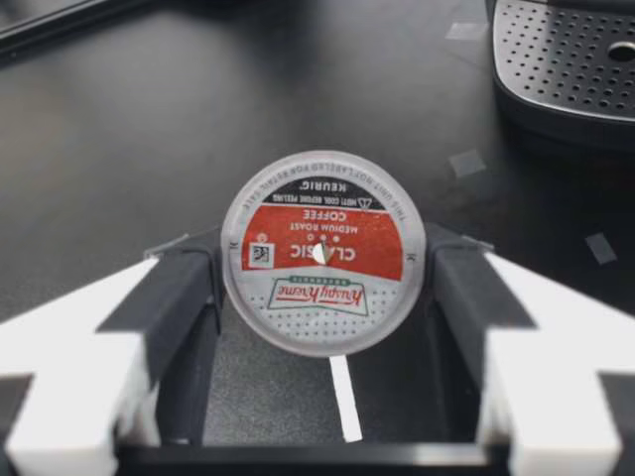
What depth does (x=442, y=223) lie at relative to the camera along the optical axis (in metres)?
0.382

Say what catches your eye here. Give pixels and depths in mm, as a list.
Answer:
- cup tray (566, 49): 396 mm
- red foil lid (322, 254): 117 mm

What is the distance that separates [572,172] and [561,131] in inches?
1.02

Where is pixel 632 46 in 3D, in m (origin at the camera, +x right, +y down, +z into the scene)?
(0.195, -0.124, 0.387)

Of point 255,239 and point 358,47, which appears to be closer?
point 255,239

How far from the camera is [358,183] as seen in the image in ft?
0.379

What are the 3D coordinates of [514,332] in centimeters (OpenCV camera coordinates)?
(2.2, 1.0, 7.0)

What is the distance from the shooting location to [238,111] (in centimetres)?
50.0

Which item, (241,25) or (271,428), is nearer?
(271,428)

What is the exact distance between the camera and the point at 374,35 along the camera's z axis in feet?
1.683

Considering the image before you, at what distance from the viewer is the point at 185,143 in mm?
492

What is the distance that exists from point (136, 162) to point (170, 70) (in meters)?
0.113

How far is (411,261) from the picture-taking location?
0.115 metres

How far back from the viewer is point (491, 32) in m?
0.431

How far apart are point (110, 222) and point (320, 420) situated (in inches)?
8.99

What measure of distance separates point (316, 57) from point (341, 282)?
1.415 ft

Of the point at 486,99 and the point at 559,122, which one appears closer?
the point at 559,122

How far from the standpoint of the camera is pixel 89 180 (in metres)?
0.496
